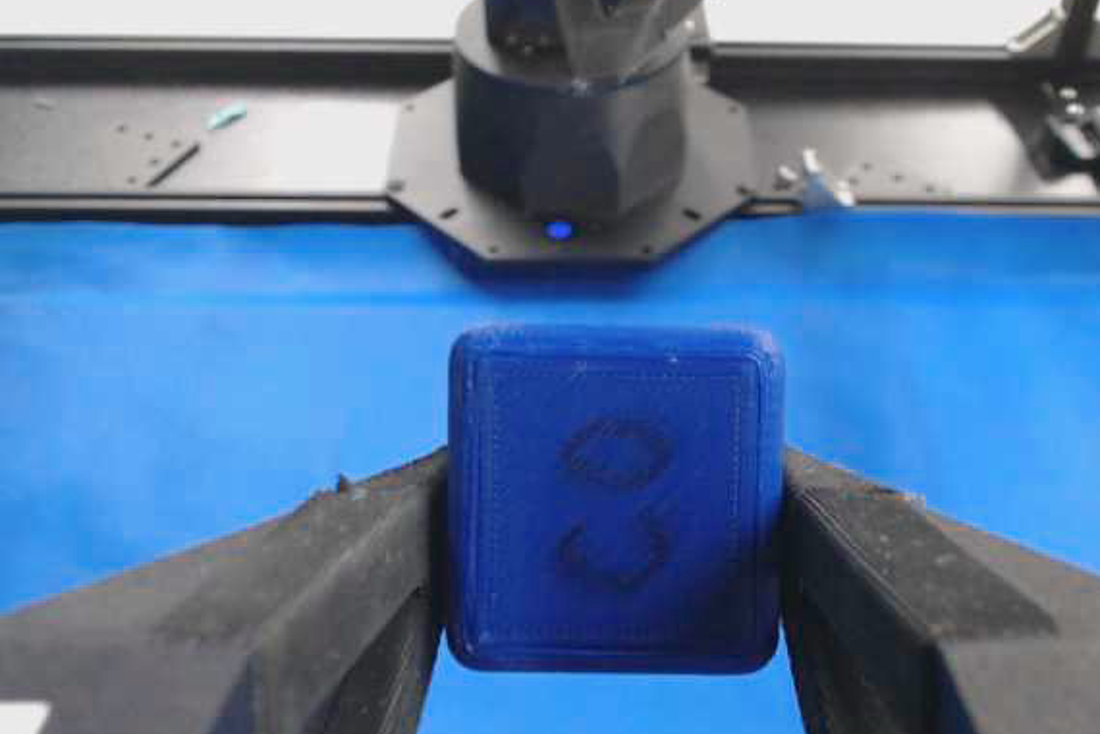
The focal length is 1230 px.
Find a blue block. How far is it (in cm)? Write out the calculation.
Pixel: (614, 452)
Endpoints: (450, 497), (779, 502)
Size in pixels = sqrt((779 - 450)**2 + (502 - 497)**2) = 329 px
True size ~ 3.8 cm
Distance from the camera = focal length * true size / size in pixels = 1230 * 3.8 / 329 = 14.2 cm
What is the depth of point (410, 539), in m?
0.132
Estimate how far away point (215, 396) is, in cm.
58.8
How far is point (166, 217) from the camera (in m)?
0.665
